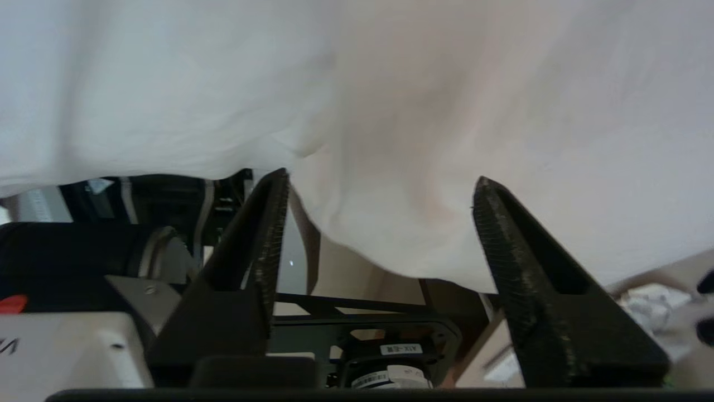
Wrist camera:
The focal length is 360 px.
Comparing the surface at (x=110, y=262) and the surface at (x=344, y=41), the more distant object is the surface at (x=110, y=262).
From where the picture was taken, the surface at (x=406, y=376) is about 13.2in away.
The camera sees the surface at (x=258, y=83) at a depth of 6.8in.
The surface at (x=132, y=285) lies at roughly 13.5in from the camera.
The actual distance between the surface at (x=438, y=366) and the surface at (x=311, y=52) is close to 12.8in.
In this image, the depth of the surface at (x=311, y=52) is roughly 6.6in.
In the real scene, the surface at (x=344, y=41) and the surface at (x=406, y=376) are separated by 11.6in, point to point.
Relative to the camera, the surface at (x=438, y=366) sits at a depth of 14.3in.
